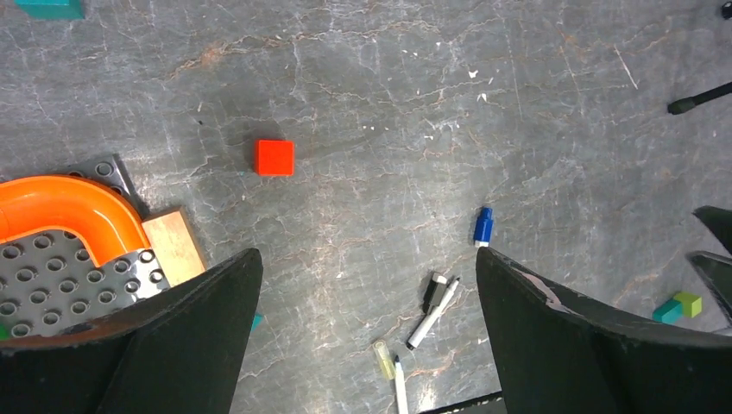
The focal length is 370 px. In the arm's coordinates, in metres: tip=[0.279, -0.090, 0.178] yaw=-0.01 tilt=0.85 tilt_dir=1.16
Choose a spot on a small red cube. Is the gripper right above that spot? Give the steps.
Small red cube: pixel (273, 151)
Spot straight below the gripper: (285, 209)
Offset right in the picture ≈ -0.012 m
Offset up in the picture ≈ 0.045 m
Picture right, in the arm's axes = (cos(yaw), sin(yaw)) = (cos(-0.01), sin(-0.01)) = (1.000, -0.010)
Picture up, in the arm's axes = (-sin(yaw), cos(yaw)) = (0.010, 1.000)
Move = offset right · picture right + offset up · picture up = -0.012 · (1.000, -0.010) + 0.045 · (0.010, 1.000) = (-0.012, 0.045) m
Goal = tip + move = (0.279, -0.090) + (-0.012, 0.045) = (0.267, -0.045) m
Distance to move = √((-0.012)² + 0.045²) = 0.047 m
Lined up (within 0.02 m)? 0.047 ≥ 0.02, so no
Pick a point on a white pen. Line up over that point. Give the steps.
White pen: pixel (438, 310)
Spot straight below the gripper: (285, 209)
Offset right in the picture ≈ 0.146 m
Offset up in the picture ≈ -0.110 m
Picture right, in the arm's axes = (cos(yaw), sin(yaw)) = (cos(-0.01), sin(-0.01)) = (1.000, -0.010)
Picture up, in the arm's axes = (-sin(yaw), cos(yaw)) = (0.010, 1.000)
Move = offset right · picture right + offset up · picture up = 0.146 · (1.000, -0.010) + (-0.110) · (0.010, 1.000) = (0.145, -0.111) m
Goal = tip + move = (0.279, -0.090) + (0.145, -0.111) = (0.424, -0.201) m
Distance to move = √(0.145² + (-0.111)²) = 0.183 m
Lined up before moving (within 0.02 m)? 0.183 ≥ 0.02, so no
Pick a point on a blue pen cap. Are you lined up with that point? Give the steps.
Blue pen cap: pixel (483, 226)
Spot straight below the gripper: (285, 209)
Offset right in the picture ≈ 0.196 m
Offset up in the picture ≈ -0.028 m
Picture right, in the arm's axes = (cos(yaw), sin(yaw)) = (cos(-0.01), sin(-0.01)) = (1.000, -0.010)
Picture up, in the arm's axes = (-sin(yaw), cos(yaw)) = (0.010, 1.000)
Move = offset right · picture right + offset up · picture up = 0.196 · (1.000, -0.010) + (-0.028) · (0.010, 1.000) = (0.196, -0.030) m
Goal = tip + move = (0.279, -0.090) + (0.196, -0.030) = (0.475, -0.120) m
Distance to move = √(0.196² + (-0.030)²) = 0.198 m
Lined up (within 0.02 m)? 0.198 ≥ 0.02, so no
